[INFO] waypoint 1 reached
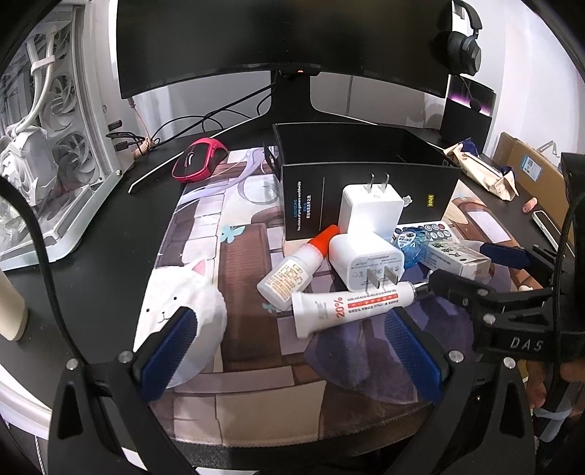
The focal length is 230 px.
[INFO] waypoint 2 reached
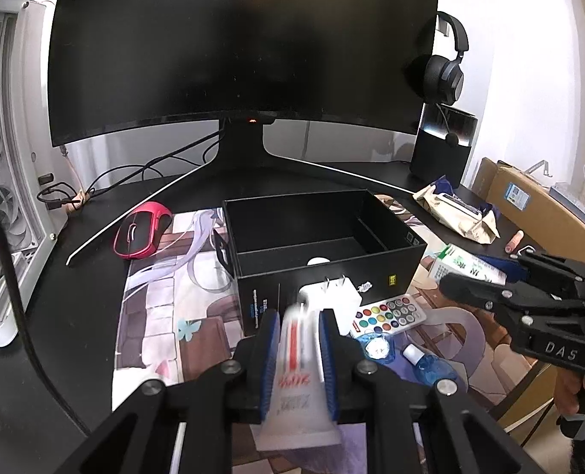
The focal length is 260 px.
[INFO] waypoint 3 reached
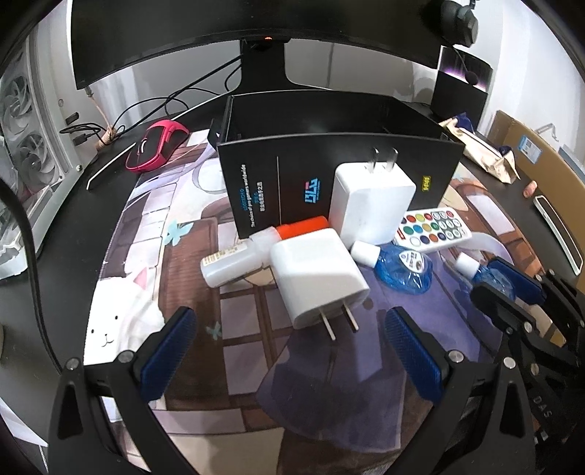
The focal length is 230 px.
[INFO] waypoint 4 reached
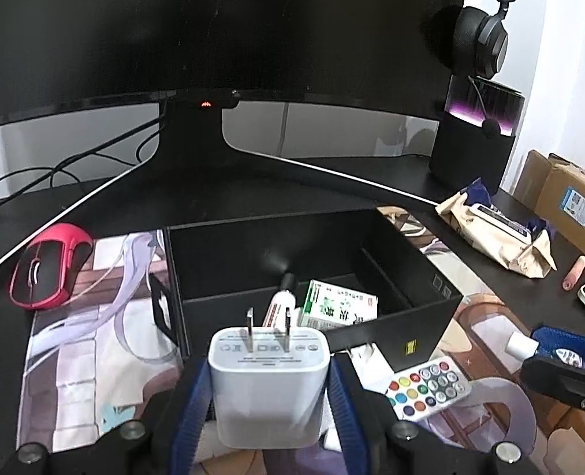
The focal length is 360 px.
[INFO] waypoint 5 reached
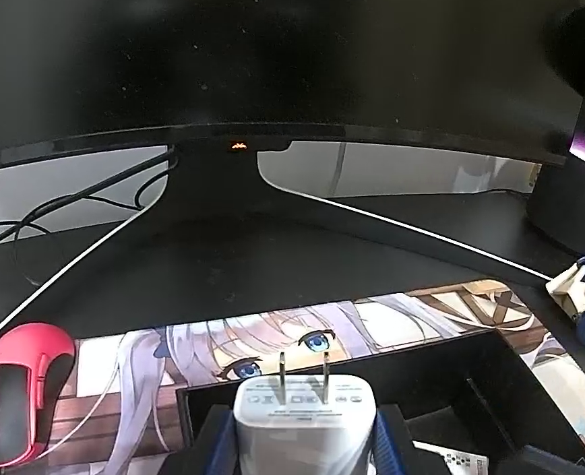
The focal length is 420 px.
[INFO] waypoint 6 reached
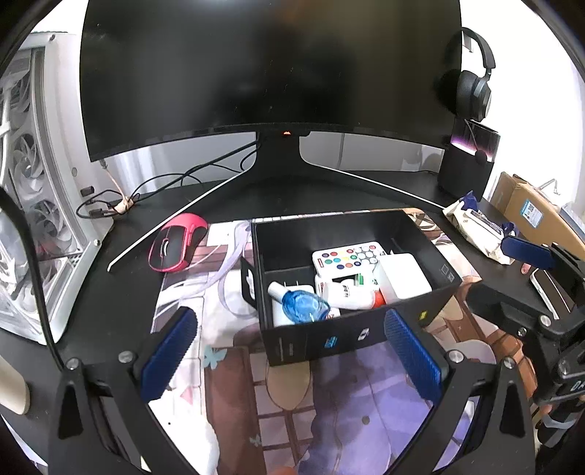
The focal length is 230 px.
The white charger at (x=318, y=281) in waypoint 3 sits 4.2 in from the camera.
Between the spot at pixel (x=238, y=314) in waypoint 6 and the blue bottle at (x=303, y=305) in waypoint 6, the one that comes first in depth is the blue bottle at (x=303, y=305) in waypoint 6.
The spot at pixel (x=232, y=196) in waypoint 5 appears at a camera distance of 16.7 in.
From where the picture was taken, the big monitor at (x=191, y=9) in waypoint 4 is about 10.2 in away.
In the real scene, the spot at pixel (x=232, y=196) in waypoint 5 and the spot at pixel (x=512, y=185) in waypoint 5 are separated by 18.9 in, point to point.
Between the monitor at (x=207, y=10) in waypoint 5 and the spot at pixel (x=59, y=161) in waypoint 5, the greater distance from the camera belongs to the spot at pixel (x=59, y=161) in waypoint 5.
